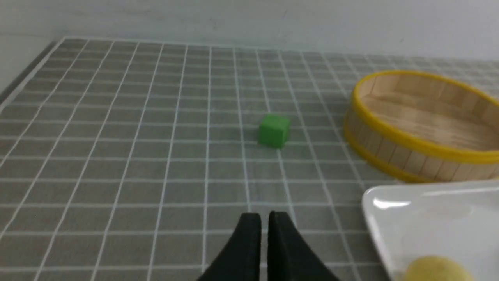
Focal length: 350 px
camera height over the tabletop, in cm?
29.7
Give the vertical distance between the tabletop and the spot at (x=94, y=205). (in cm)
0.0
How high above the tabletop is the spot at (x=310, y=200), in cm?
0.0
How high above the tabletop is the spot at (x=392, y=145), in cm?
4.7
